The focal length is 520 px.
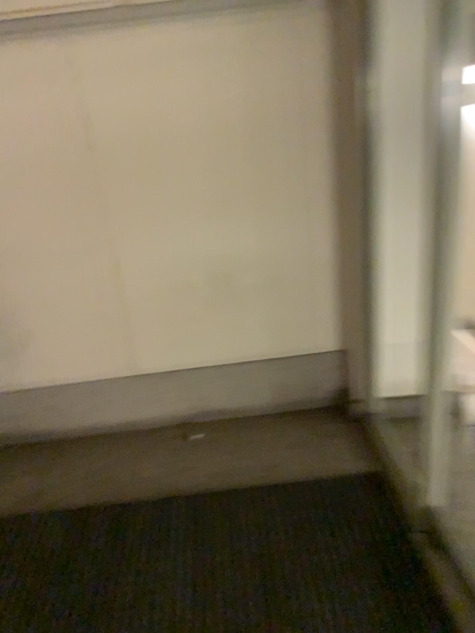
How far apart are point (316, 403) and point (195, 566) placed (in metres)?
1.01

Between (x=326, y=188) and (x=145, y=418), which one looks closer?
(x=326, y=188)

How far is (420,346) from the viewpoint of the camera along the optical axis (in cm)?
225

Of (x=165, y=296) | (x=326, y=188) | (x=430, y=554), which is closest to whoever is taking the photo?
(x=430, y=554)

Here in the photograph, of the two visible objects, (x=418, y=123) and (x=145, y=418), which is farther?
(x=145, y=418)

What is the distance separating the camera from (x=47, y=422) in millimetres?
2469

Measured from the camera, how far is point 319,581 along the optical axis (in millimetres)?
1611

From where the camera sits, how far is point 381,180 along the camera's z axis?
6.57 feet

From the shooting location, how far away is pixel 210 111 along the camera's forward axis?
1973 millimetres

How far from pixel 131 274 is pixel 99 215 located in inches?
10.9

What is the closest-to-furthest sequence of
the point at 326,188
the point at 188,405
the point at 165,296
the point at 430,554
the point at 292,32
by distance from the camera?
the point at 430,554
the point at 292,32
the point at 326,188
the point at 165,296
the point at 188,405

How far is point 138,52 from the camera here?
1888 mm

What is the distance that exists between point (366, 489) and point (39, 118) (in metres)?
1.86

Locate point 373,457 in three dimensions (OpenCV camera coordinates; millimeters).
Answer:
(553, 596, 2098)

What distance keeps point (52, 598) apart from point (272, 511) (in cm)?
78

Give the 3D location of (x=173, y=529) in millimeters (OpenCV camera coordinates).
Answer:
(-227, 788, 1867)

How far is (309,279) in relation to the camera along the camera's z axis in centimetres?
225

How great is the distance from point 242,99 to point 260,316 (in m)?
0.90

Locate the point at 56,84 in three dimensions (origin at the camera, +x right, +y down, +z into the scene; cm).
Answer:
(-66, -83, 192)

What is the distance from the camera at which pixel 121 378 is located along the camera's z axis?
7.85ft

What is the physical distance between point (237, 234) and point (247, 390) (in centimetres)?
74

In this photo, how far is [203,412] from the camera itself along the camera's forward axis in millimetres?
2469

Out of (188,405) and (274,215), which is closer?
(274,215)
